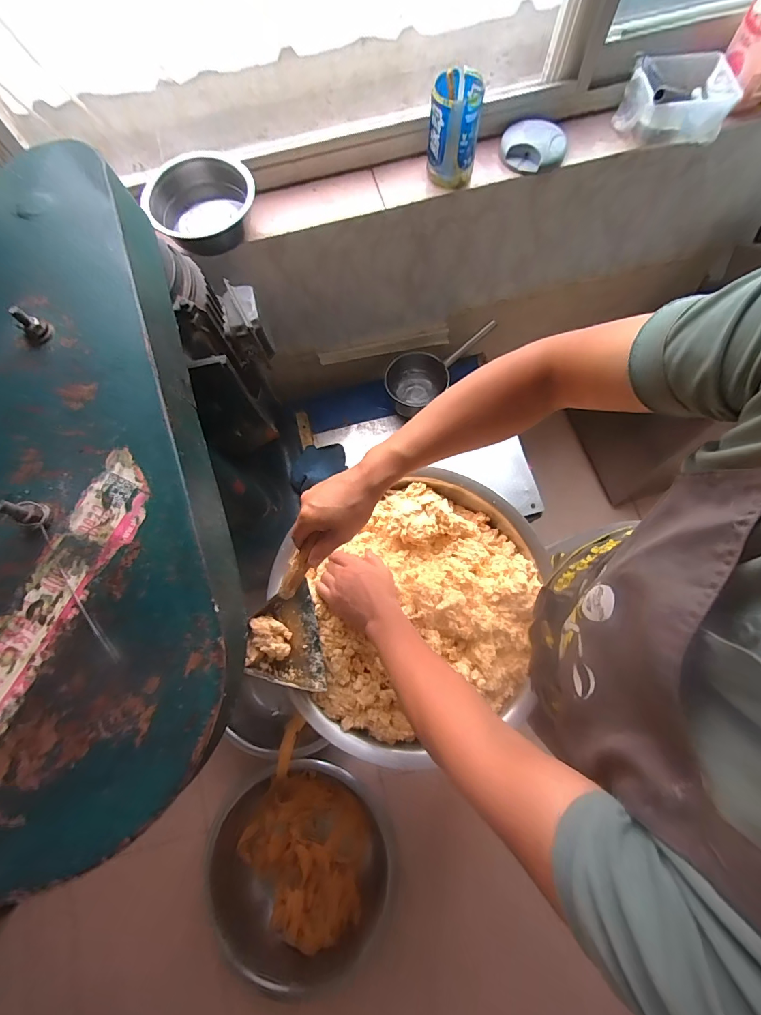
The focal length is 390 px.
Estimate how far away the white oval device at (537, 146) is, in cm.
73.9
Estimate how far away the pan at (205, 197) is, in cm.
70.6
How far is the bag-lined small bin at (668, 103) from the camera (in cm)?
72.5
